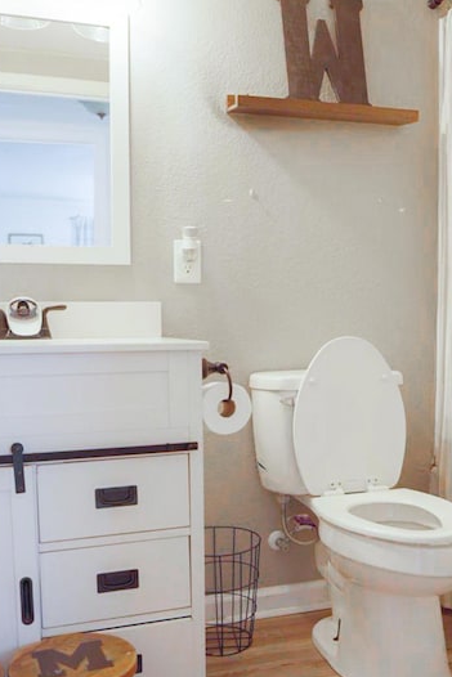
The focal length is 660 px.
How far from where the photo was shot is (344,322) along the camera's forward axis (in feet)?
7.65

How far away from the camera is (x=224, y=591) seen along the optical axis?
87.0 inches

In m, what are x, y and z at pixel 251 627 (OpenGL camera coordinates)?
(0.09, -0.96, -2.16)

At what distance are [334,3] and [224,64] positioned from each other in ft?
1.48

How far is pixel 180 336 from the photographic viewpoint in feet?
7.02

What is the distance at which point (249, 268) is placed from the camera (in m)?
2.21

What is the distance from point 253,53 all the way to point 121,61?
1.44ft

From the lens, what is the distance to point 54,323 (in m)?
2.01

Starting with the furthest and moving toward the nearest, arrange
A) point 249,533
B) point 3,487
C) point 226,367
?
1. point 249,533
2. point 226,367
3. point 3,487

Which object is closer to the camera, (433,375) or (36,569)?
(36,569)

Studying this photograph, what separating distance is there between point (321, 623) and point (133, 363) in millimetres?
1118

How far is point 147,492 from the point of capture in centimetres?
166

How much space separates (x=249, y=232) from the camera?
2207 millimetres

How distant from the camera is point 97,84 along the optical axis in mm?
2031

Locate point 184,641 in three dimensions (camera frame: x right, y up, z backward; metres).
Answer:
(-0.11, -0.79, -1.69)

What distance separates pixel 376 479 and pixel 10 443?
3.67ft

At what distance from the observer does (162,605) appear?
167cm

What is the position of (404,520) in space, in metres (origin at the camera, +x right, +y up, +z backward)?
(0.54, -0.55, -1.96)

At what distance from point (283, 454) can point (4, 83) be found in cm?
136

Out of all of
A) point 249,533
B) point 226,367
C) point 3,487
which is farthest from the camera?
point 249,533

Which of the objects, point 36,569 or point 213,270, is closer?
point 36,569

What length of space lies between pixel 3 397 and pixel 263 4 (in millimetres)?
1520

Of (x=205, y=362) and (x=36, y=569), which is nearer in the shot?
(x=36, y=569)
